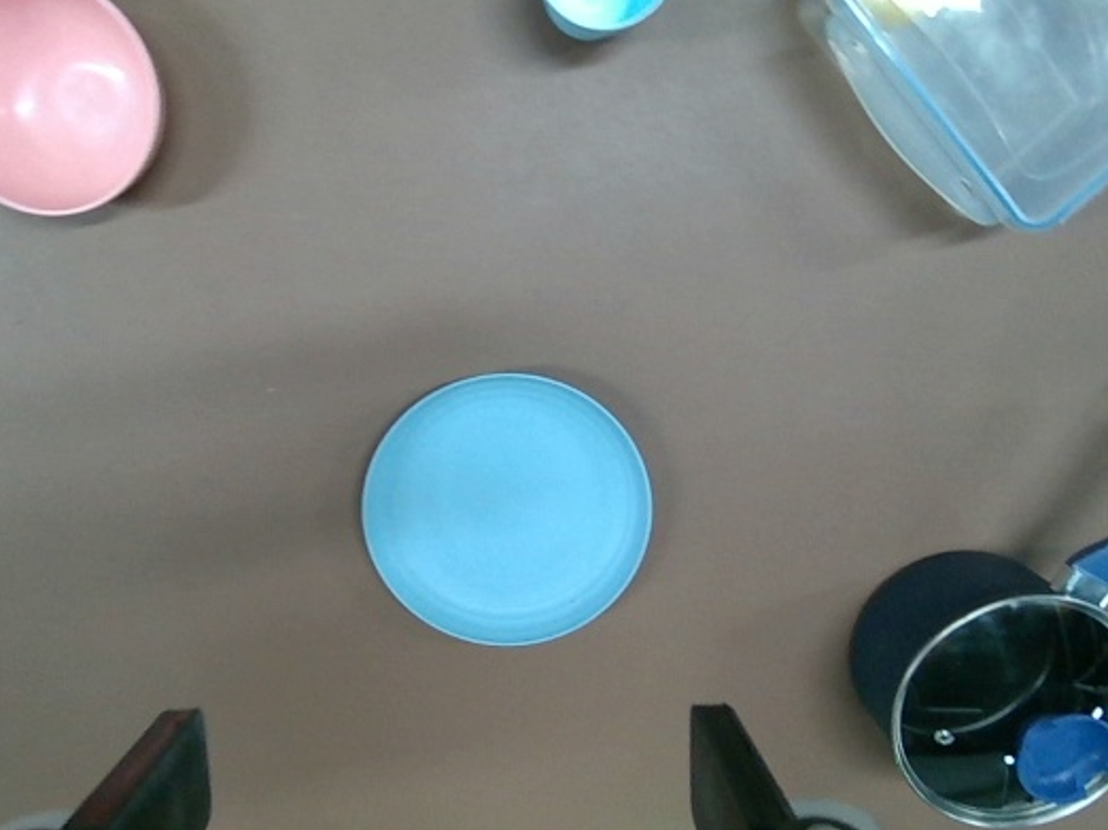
Which way the pink plate at (41, 92) moves to reach the light blue round matte plate at (508, 489), left or right in the image: right.
The vertical direction in the picture that takes the light blue round matte plate at (508, 489) to the pink plate at (41, 92) is up.
